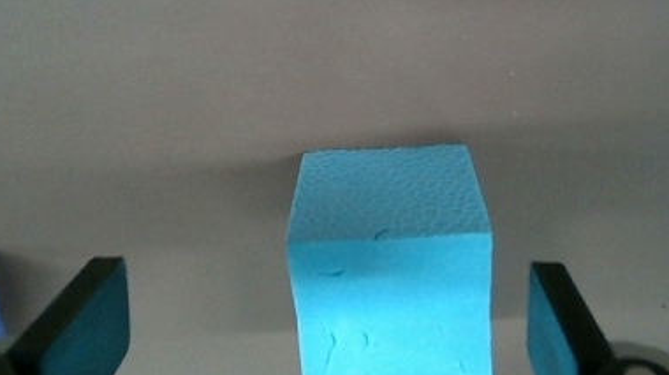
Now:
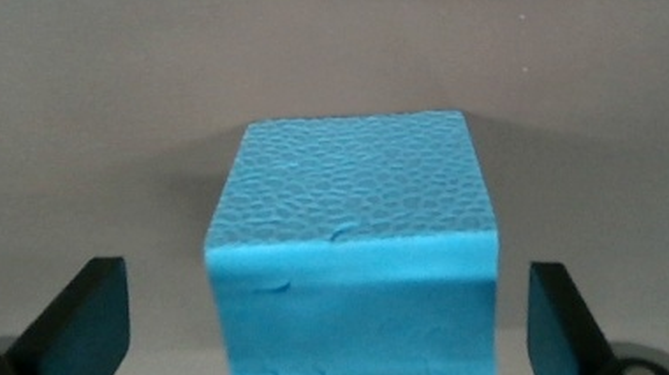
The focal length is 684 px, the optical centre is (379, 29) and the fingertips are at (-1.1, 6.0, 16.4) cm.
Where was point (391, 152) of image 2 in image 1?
[414, 176]
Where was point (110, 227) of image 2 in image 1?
[195, 229]
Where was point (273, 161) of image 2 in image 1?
[327, 182]
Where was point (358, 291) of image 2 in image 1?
[393, 276]
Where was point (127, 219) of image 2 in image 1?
[208, 223]
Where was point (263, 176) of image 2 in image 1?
[320, 193]
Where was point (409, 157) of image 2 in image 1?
[428, 180]
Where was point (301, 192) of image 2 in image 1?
[350, 205]
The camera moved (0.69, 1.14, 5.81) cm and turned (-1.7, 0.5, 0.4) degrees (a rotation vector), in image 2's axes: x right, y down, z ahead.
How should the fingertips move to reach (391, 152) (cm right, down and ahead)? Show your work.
In image 1: (414, 176)
Lens distortion: small
With the camera's turn undone = (414, 176) rotated by (1.7, -0.5, -0.4) degrees = (409, 155)
Shift in x = 409 - 391 = 18 px
Pixels from centre = 409 - 379 = 30 px
Depth = (focal length × move right - pixels from centre × move ahead) / shift = (684 × 0.69 - 30 × 5.81) / 18 = (471.96 - 174.3) / 18 = 297.66 / 18 = 16.5 cm
Right of the camera = (x - centre x) × depth / focal length = (391 - 379) × 16.5 / 684 = 0.3 cm
Down from the camera = (y - centre y) × depth / focal length = (152 - 29) × 16.5 / 684 = 3.0 cm
Offset = (right, down, depth) - fingertips = (0.3, 3.0, 16.5) - (-1.1, 6.0, 16.4) = (1.4, -3.0, 0.1) cm
Is that point where the fingertips would close? no
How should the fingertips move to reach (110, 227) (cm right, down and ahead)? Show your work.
In image 1: (195, 229)
Lens distortion: small
With the camera's turn undone = (195, 229) rotated by (1.7, -0.5, -0.4) degrees = (191, 209)
Shift in x = 191 - 110 = 81 px
Pixels from centre = 191 - 379 = -188 px
Depth = (focal length × move right - pixels from centre × move ahead) / shift = (684 × 0.69 - (-188) × 5.81) / 81 = (471.96 - (-1092.28)) / 81 = 1564.24 / 81 = 19.3 cm
Right of the camera ≈ -7.7 cm
Down from the camera ≈ 5.7 cm
Offset = (right, down, depth) - fingertips = (-7.7, 5.7, 19.3) - (-1.1, 6.0, 16.4) = (-6.6, -0.3, 2.9) cm
Is that point where the fingertips would close? no
